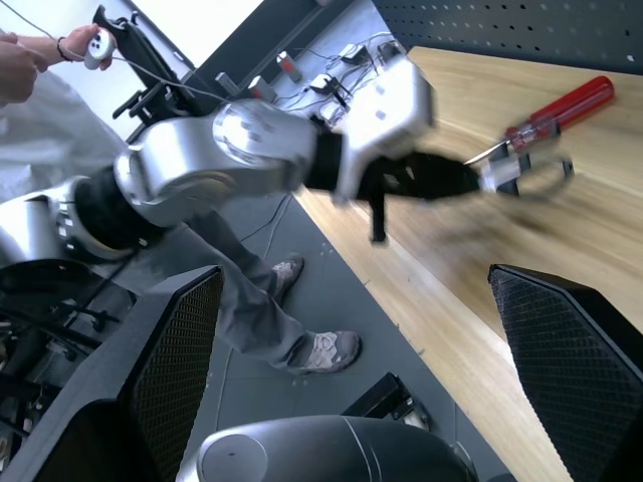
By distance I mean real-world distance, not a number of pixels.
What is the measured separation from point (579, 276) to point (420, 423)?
711mm

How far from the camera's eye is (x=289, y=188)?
282 mm

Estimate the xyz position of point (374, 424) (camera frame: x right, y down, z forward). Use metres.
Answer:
(0.062, 0.198, 0.424)

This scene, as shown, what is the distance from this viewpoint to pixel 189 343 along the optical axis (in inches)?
3.13

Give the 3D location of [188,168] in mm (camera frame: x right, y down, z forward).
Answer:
(-79, -45, 244)

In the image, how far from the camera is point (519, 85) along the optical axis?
1.356 feet

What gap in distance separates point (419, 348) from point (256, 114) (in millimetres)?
221

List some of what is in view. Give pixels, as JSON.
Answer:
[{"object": "person", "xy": [40, 70]}]

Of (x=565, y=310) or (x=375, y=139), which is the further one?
(x=375, y=139)

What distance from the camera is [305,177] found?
0.279 metres

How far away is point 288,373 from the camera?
1247mm

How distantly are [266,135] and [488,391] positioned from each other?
0.231 metres

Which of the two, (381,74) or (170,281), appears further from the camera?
(381,74)

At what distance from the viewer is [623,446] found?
6.2 centimetres

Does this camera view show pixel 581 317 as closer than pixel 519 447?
Yes

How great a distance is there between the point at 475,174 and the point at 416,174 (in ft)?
0.176

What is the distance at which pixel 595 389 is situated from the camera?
65mm

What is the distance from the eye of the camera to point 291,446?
1.174 feet
